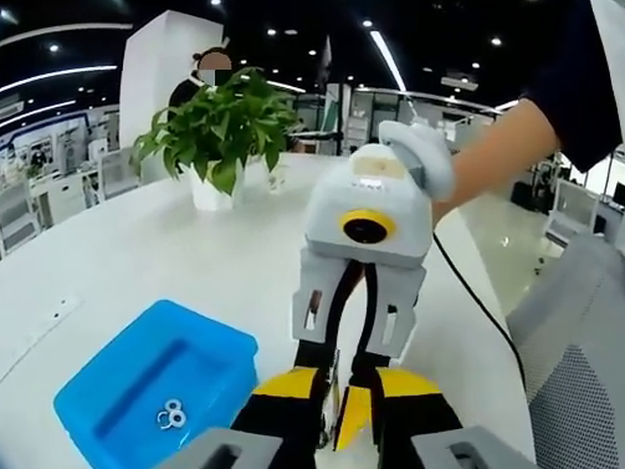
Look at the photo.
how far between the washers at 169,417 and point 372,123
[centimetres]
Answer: 589.7 cm
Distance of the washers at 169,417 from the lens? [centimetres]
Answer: 15.3 cm
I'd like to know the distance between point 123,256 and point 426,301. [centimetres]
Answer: 52.0 cm
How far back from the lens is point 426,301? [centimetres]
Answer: 31.1 cm
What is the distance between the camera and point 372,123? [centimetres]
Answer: 527.8 cm
